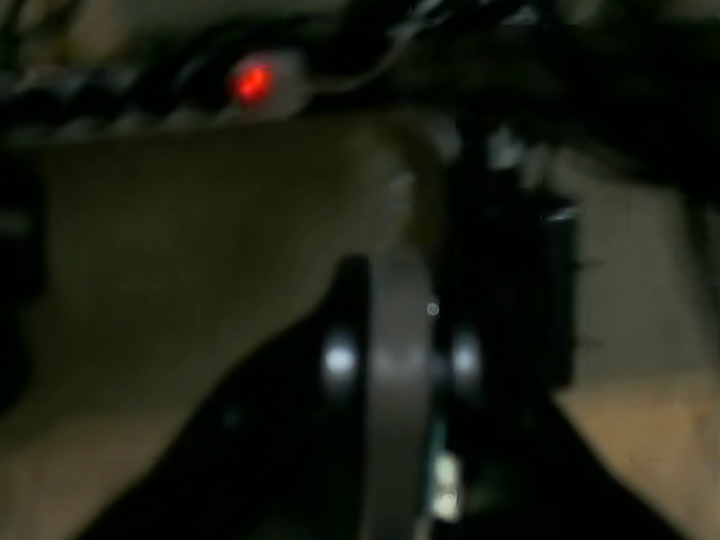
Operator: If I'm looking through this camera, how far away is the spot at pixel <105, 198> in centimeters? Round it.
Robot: 71 cm
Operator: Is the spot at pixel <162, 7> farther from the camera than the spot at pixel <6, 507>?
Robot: nope
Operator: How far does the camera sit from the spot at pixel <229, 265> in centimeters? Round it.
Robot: 74 cm
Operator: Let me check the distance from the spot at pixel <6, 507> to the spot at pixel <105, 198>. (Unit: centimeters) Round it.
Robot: 37 cm
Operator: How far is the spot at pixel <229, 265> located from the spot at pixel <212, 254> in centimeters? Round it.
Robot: 2 cm
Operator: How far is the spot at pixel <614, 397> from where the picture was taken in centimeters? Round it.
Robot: 81 cm
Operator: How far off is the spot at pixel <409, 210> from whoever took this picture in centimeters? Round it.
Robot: 74 cm
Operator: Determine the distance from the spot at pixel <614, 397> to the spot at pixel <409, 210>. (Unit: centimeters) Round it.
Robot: 32 cm
